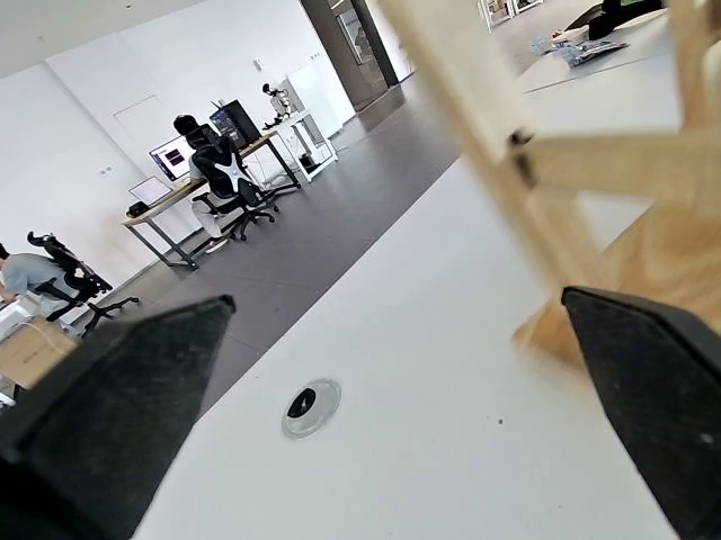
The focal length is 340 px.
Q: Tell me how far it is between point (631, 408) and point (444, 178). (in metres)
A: 0.603 metres
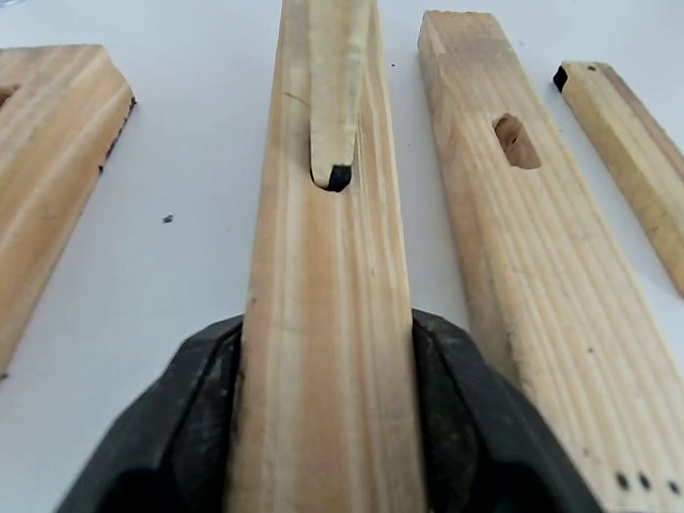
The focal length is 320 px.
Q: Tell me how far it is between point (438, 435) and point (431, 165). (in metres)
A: 0.119 metres
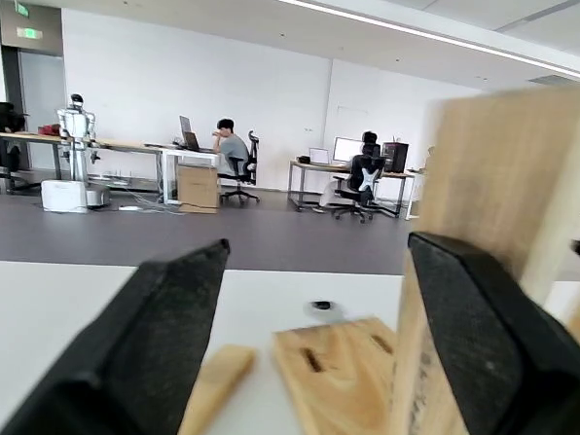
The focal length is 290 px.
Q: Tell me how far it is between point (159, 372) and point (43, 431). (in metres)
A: 0.020 metres
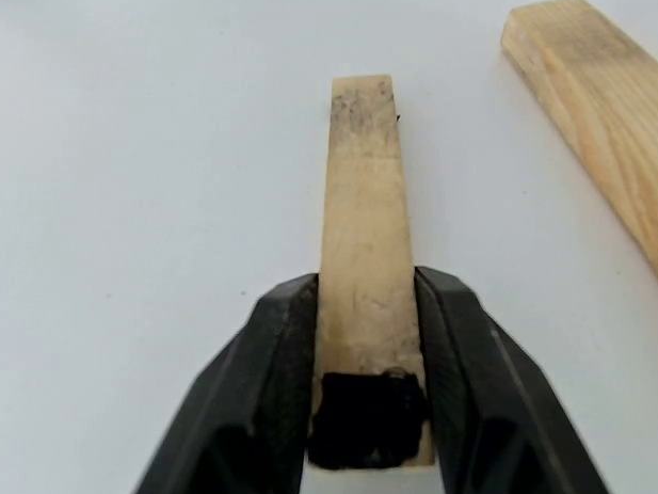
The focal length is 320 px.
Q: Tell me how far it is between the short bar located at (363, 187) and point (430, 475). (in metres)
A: 0.085 metres
